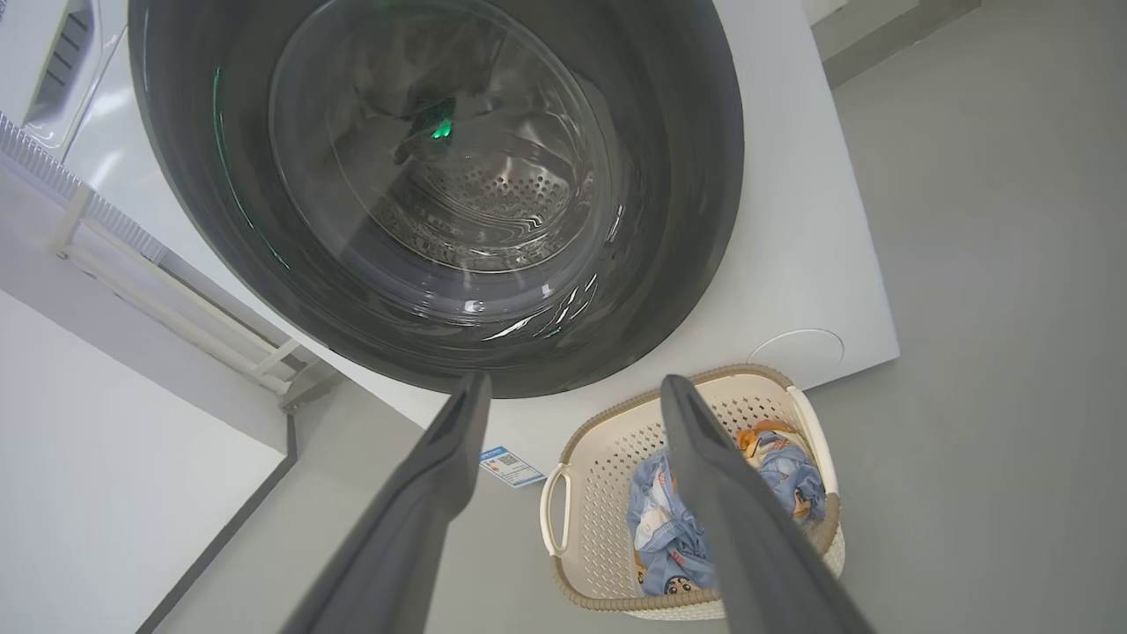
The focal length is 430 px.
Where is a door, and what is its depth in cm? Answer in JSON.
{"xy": [703, 177], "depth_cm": 32.0}
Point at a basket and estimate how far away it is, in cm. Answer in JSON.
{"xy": [571, 563], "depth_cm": 47.9}
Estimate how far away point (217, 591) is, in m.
1.28
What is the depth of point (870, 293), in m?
0.45
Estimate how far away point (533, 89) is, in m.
0.36
